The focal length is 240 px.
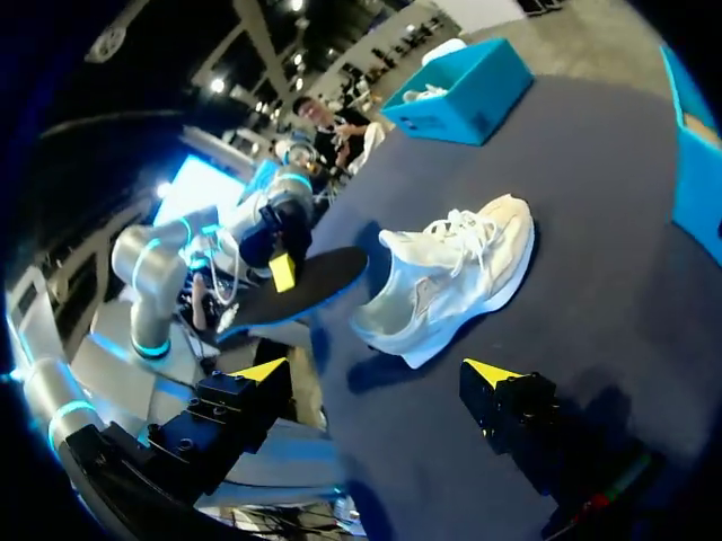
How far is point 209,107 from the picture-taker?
3.906 meters

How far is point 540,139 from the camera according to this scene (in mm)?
303

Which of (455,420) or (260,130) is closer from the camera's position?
(455,420)

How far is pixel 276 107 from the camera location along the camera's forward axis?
4849mm

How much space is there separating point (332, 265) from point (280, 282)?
2.51 inches

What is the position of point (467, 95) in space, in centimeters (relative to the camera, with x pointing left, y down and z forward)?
(-18.1, -36.3, 34.5)

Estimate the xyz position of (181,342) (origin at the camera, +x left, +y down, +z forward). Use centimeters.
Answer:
(54.8, 18.2, 47.9)

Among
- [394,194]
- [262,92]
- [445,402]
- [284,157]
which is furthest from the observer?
[262,92]

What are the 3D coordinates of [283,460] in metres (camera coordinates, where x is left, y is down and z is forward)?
(0.269, 0.532, 0.496)

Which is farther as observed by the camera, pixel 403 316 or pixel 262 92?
pixel 262 92

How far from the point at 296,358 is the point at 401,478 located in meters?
2.335

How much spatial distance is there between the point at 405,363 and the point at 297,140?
11.311 feet

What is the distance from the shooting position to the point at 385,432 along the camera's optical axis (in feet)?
1.052

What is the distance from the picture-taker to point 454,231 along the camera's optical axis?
10.51 inches

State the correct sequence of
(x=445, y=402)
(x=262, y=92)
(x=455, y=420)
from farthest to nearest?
(x=262, y=92)
(x=445, y=402)
(x=455, y=420)

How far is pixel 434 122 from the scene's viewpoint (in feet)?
1.536

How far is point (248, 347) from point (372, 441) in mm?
2446

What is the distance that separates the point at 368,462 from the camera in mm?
310

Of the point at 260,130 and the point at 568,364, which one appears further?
the point at 260,130

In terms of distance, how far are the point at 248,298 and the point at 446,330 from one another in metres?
0.260

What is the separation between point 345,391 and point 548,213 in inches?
18.60

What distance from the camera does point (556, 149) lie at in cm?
27.2

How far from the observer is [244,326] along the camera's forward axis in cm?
23.0
